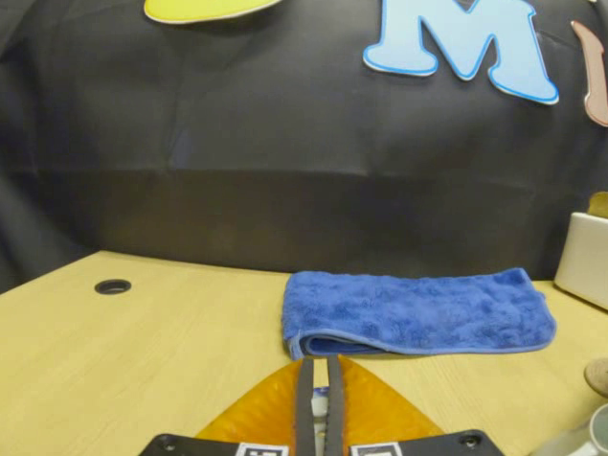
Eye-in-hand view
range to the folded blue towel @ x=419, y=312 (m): 0.344
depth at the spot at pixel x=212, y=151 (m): 0.495
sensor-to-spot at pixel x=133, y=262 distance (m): 0.530
